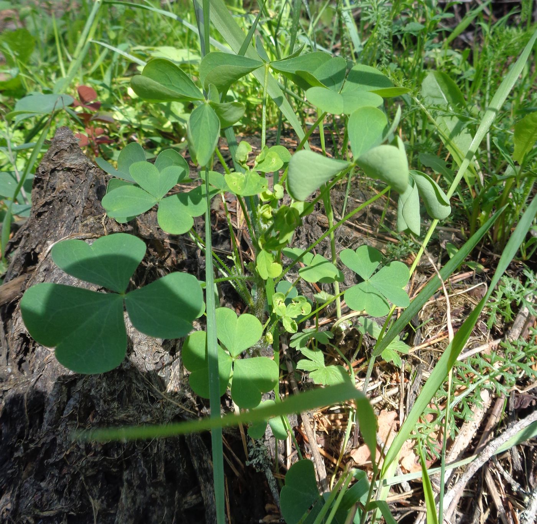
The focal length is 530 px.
Measure longest side of the clover-like leaf at (x=102, y=312). (in centimeters)
4.8
I need to know which of the clover-like leaf at (x=102, y=312) and the slender stem at (x=335, y=227) is farther from the camera.
slender stem
